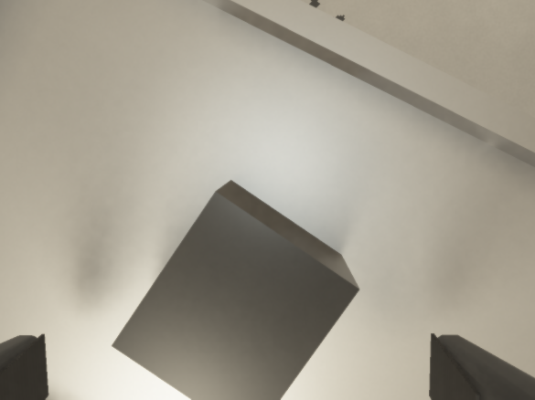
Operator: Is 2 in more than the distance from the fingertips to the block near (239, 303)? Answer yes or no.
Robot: Yes.
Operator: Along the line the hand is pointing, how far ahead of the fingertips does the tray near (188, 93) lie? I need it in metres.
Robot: About 0.026 m.
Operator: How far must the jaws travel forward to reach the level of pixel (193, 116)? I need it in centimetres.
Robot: About 2.6 cm.
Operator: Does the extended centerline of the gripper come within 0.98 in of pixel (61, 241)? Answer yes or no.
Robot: No.
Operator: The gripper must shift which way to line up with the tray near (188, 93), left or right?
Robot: Left.
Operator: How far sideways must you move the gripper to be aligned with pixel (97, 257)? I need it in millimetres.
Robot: Left: 43 mm.
